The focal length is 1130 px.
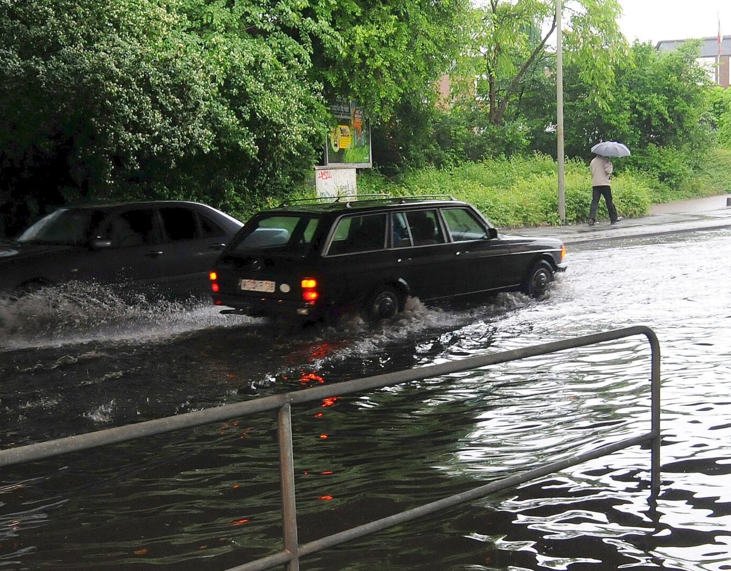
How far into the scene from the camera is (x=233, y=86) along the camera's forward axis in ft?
78.4

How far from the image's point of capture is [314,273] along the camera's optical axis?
1230 cm

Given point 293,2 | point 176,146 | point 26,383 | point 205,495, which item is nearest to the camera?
point 205,495

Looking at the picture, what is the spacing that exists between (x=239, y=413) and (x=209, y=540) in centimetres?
216

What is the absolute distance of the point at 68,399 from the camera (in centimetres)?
961

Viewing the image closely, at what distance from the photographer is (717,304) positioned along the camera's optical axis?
1430cm

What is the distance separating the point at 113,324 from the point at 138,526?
7.44 metres

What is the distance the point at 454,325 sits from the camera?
13144 millimetres

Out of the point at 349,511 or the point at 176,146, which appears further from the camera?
the point at 176,146

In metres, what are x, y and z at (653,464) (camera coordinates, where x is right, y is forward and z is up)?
(1.60, 6.15, -0.99)

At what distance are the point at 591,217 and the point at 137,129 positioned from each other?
12.8m

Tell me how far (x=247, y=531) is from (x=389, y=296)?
701cm

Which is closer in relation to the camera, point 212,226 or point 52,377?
point 52,377

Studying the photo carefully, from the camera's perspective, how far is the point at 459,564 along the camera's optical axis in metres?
5.45

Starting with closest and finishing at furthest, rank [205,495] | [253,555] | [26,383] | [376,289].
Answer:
[253,555], [205,495], [26,383], [376,289]

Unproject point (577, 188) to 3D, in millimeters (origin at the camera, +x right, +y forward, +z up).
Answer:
(6011, 31973, 2756)

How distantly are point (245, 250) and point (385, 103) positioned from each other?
60.9ft

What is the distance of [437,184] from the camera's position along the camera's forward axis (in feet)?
112

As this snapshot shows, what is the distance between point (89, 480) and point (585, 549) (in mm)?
3300

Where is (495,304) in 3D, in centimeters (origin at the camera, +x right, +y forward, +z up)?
(166, 1441, -24)

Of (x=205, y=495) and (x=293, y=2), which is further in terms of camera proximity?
(x=293, y=2)

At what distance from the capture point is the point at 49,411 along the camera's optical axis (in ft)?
30.0

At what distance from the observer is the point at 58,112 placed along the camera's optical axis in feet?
68.7
